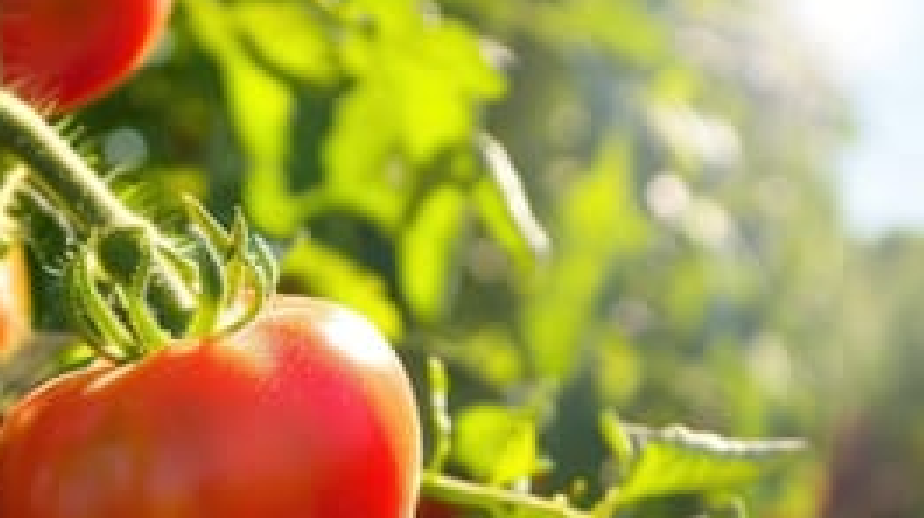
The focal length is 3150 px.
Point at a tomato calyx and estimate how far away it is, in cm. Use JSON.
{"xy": [169, 285], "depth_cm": 54.3}
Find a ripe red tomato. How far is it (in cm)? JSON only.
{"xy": [208, 491], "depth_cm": 52.6}
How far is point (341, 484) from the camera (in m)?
0.53
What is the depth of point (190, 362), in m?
0.53
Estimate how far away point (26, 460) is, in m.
0.53
